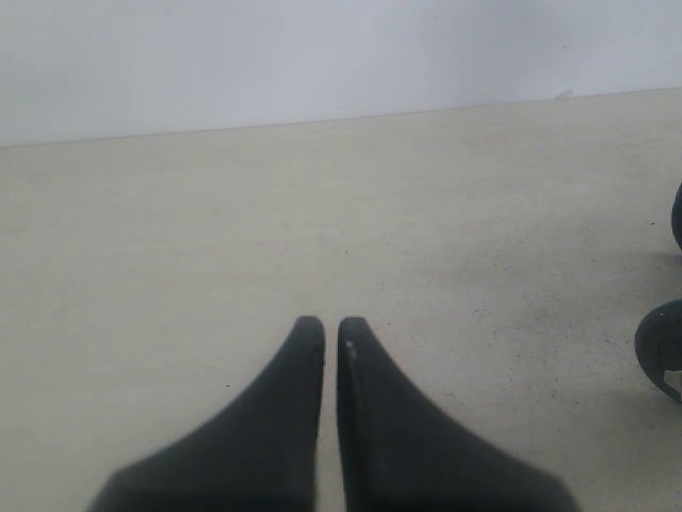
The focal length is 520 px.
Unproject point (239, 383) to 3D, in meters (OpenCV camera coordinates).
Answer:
(-0.060, 0.091, 0.318)

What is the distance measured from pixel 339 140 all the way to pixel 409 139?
0.078 m

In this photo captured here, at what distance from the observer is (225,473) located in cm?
5.6

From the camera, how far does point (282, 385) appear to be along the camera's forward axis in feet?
0.273

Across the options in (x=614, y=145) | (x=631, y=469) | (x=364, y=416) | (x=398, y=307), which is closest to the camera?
(x=364, y=416)

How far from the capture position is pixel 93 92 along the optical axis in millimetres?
594

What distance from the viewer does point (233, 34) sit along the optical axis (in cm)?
56.8

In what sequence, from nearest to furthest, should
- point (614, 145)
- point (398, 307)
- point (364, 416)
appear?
point (364, 416) → point (398, 307) → point (614, 145)

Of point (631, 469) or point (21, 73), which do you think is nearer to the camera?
point (631, 469)

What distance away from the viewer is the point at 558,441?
0.892ft

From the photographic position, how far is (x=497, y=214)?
441 millimetres

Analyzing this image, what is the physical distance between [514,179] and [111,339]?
14.23 inches

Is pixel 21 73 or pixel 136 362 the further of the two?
pixel 21 73

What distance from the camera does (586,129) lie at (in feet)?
1.830

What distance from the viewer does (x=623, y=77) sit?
0.622 m

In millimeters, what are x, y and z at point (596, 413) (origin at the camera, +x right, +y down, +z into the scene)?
(137, 97, 283)

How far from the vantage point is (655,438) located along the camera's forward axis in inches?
10.55

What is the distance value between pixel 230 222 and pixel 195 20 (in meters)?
0.239

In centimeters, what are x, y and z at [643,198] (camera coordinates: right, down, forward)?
(25.4, -2.8, 44.3)

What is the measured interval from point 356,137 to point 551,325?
323mm

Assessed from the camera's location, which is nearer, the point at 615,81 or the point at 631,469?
the point at 631,469

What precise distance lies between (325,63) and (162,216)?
0.831ft

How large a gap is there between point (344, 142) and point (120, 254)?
0.864 ft
